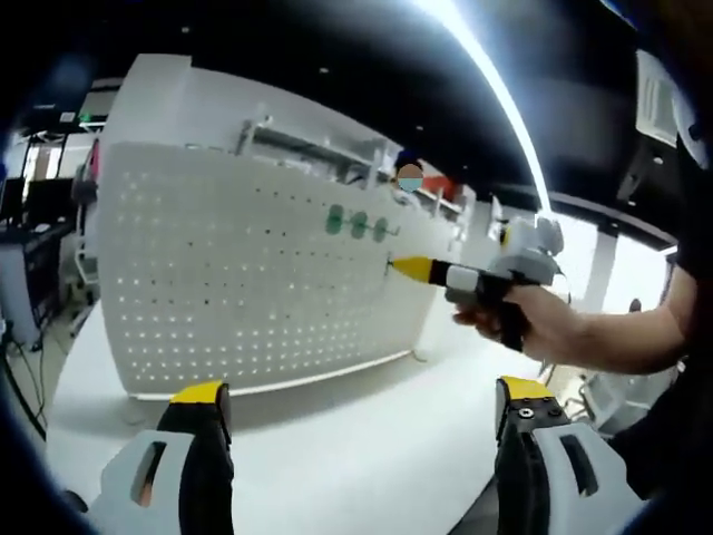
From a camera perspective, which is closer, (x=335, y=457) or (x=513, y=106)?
(x=335, y=457)

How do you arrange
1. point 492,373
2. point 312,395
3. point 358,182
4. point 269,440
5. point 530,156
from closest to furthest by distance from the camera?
1. point 269,440
2. point 312,395
3. point 492,373
4. point 530,156
5. point 358,182

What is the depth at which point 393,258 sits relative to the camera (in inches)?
18.69

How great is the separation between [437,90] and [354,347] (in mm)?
2856

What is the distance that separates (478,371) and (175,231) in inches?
29.92

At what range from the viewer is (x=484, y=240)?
15.781 ft

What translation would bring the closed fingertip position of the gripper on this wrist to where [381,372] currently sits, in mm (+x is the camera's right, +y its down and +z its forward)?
(53, 186, 400)

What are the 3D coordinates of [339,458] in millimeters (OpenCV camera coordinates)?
(-31, 271, 267)

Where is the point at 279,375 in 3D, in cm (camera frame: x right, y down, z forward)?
(-14.6, 18.3, 38.0)

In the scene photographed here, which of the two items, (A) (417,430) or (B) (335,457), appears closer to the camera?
(B) (335,457)

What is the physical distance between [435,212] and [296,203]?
373.3 centimetres

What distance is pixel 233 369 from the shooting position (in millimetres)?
319

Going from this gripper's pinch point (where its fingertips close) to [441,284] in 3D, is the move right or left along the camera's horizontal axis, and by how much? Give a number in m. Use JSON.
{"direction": "right", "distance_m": 0.085}

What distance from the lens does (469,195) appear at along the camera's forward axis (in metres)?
4.69

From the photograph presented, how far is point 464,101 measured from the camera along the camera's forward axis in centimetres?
208.0

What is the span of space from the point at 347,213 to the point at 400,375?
1.289 ft

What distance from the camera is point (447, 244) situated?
0.60m

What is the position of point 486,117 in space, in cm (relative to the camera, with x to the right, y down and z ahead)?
(161.5, -198.8, 223.7)

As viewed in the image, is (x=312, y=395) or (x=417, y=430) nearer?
(x=417, y=430)

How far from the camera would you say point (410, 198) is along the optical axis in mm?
1881

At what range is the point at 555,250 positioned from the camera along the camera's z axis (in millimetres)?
189

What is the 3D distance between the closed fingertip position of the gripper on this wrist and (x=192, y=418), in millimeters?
89

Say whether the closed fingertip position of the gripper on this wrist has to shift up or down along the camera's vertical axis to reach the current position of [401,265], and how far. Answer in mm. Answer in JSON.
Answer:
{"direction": "up", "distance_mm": 58}

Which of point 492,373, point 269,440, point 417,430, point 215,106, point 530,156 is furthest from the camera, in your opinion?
point 530,156

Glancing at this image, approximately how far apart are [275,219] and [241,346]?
19.8 cm

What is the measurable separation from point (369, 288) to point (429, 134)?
3.53 meters

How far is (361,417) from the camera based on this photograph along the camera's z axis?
14.46 inches
